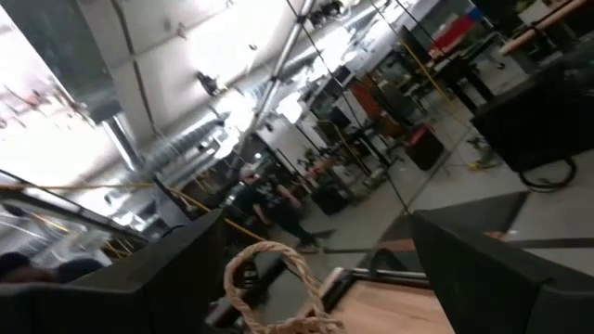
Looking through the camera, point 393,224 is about 335.5 centimetres away.
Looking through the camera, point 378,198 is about 455.8 centimetres away.
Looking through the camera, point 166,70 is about 386.7 centimetres away.
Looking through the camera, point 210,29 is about 373.8 centimetres away.
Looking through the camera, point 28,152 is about 309.0 centimetres away.
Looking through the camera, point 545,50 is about 223.6 centimetres away.
